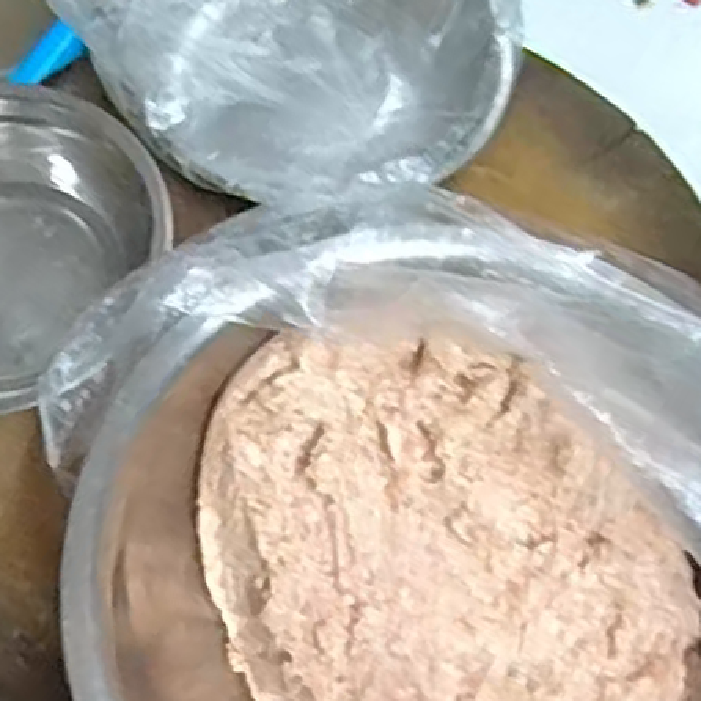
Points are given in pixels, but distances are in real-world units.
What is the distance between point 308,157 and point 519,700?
27.0 centimetres

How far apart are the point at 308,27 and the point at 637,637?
350 mm

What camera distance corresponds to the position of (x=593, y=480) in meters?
0.393

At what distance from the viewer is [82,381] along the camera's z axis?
40.1 cm

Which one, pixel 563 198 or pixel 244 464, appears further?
pixel 563 198

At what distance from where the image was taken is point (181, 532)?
1.339 feet

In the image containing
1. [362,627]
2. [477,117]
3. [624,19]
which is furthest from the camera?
[624,19]

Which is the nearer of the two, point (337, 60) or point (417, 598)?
point (417, 598)

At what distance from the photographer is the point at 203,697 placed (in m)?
0.396

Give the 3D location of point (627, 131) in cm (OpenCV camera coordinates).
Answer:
(14.5, -11.5, 54.7)

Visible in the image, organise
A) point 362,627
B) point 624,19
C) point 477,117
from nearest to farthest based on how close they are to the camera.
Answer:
point 362,627
point 477,117
point 624,19

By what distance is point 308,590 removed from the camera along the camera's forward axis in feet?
1.227

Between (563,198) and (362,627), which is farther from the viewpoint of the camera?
(563,198)

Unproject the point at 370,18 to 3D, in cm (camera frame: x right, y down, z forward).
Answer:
(1.0, -18.1, 55.6)

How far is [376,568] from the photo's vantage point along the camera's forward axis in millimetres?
377

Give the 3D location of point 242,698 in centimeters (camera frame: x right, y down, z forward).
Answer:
(-4.3, 14.0, 40.5)

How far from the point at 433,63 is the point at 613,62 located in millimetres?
141

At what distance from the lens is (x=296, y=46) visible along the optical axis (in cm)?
54.5

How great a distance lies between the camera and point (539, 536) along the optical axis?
15.24 inches

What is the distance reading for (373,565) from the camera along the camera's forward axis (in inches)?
14.86

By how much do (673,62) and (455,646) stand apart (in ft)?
1.334

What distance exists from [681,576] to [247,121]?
282 millimetres

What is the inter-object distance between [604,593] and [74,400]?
216 millimetres
